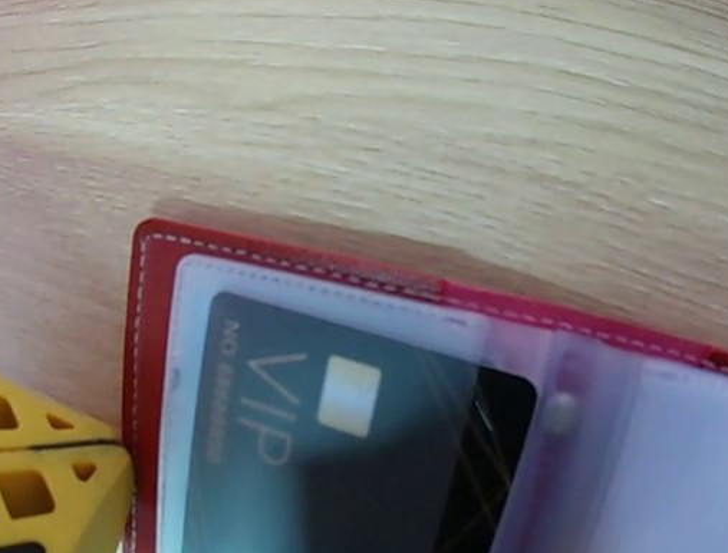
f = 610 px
Comparing how far the spot at pixel (605, 524) and the spot at pixel (224, 145) are from the camera, the farther is the spot at pixel (224, 145).
Comparing how far the spot at pixel (81, 244) and the spot at pixel (104, 523) are from the camera, the farther is the spot at pixel (81, 244).
The camera is separated from the pale metallic chip at pixel (349, 397) by 9.3 centimeters.
A straight line from the pale metallic chip at pixel (349, 397) to the spot at pixel (81, 244) would be 6.8 centimeters long.
The spot at pixel (142, 374) sits 10.9 centimeters from the camera.
The picture puts the spot at pixel (236, 354) at a depth of 9.9 centimeters.
